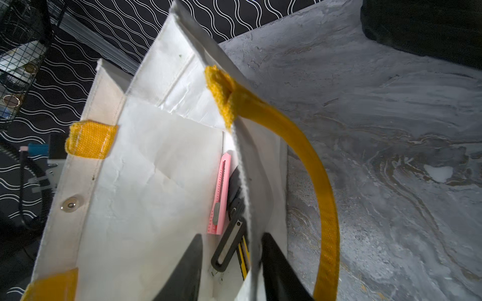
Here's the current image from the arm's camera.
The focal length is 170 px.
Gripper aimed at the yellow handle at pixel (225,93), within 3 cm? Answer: no
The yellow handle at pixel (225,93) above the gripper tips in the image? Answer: yes
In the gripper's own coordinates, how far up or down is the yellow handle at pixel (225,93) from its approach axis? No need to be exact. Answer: up: 0.07 m
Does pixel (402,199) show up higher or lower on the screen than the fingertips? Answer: higher
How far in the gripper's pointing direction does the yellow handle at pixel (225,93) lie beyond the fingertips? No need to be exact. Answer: approximately 0.02 m
